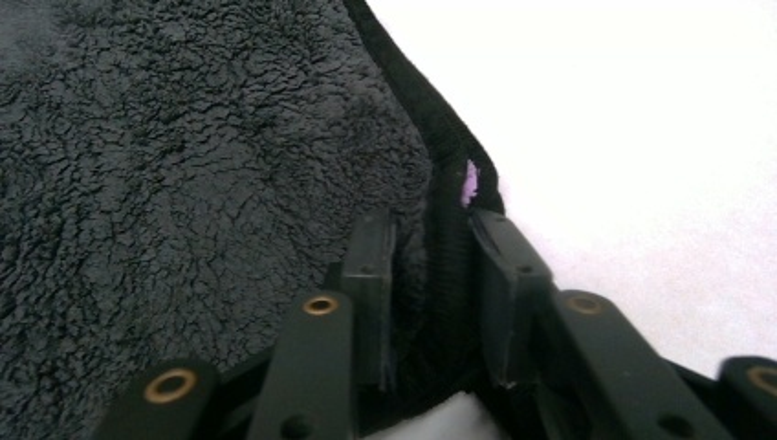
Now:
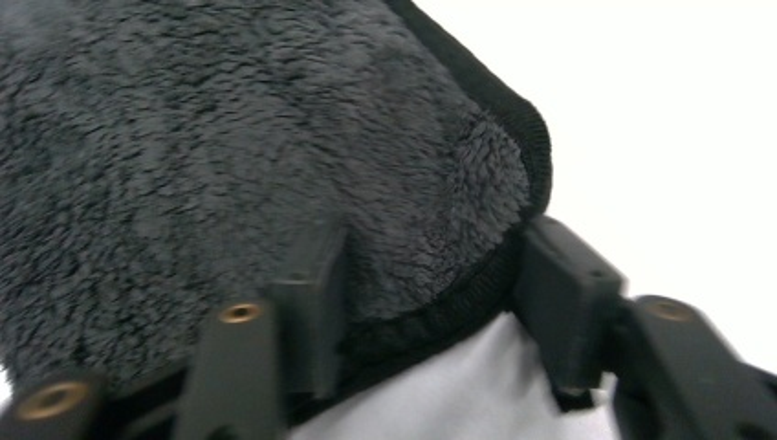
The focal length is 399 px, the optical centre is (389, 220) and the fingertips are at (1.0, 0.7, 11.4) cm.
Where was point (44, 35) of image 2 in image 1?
[26, 58]
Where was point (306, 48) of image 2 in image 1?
[282, 94]
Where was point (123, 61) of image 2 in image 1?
[99, 91]
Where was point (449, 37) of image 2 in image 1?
[429, 96]
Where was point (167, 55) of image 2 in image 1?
[143, 89]
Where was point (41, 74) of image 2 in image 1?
[14, 98]
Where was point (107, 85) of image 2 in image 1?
[79, 114]
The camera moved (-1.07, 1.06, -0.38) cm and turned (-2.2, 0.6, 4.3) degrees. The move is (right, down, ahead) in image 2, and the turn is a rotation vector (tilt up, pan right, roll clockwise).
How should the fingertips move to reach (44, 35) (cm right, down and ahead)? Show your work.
Same point in image 1: (26, 58)
Lens distortion: small
With the camera's turn undone = (26, 58) rotated by (2.2, -0.6, -4.3) degrees = (1, 67)
Parallax in x = 1 − 44 = -43 px
Pixels from centre = 1 − 389 = -388 px
Depth = (focal length × move right − pixels from centre × move ahead) ÷ parallax = (399 × (-1.07) − (-388) × (-0.38)) ÷ (-43) = (-426.93 − 147.44) ÷ (-43) = -574.37 ÷ (-43) = 13.4 cm
Right of the camera = (x − centre x) × depth ÷ focal length = (44 − 389) × 13.4 ÷ 399 = -11.6 cm
Down from the camera = (y − centre y) × depth ÷ focal length = (35 − 220) × 13.4 ÷ 399 = -6.2 cm
Offset = (right, down, depth) − fingertips = (-11.6, -6.2, 13.4) − (1.0, 0.7, 11.4) = (-12.6, -6.9, 2.0) cm
Between the fingers? no
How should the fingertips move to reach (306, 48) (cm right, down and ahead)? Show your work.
Same point in image 1: (282, 94)
Lens distortion: small
With the camera's turn undone = (282, 94) rotated by (2.2, -0.6, -4.3) degrees = (266, 85)
Parallax in x = 266 − 306 = -40 px
Pixels from centre = 266 − 389 = -123 px
Depth = (focal length × move right − pixels from centre × move ahead) ÷ parallax = (399 × (-1.07) − (-123) × (-0.38)) ÷ (-40) = (-426.93 − 46.74) ÷ (-40) = -473.67 ÷ (-40) = 11.8 cm
Right of the camera = (x − centre x) × depth ÷ focal length = (306 − 389) × 11.8 ÷ 399 = -2.5 cm
Down from the camera = (y − centre y) × depth ÷ focal length = (48 − 220) × 11.8 ÷ 399 = -5.1 cm
Offset = (right, down, depth) − fingertips = (-2.5, -5.1, 11.8) − (1.0, 0.7, 11.4) = (-3.5, -5.8, 0.4) cm
Between the fingers? no
